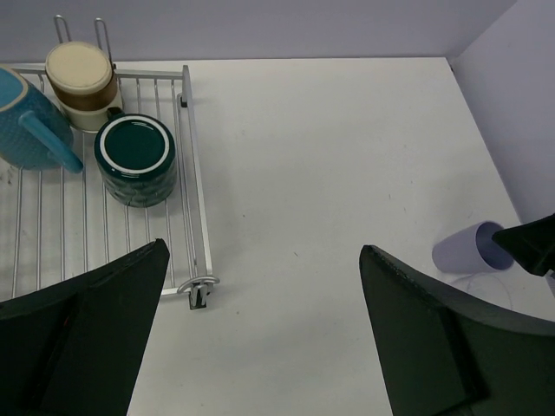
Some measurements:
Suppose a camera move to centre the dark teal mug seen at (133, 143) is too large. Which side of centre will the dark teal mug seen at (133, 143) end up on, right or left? Right
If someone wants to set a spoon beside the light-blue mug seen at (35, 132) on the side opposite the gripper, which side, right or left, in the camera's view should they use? Left
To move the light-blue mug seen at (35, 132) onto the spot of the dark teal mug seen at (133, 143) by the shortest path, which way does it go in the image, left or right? Right
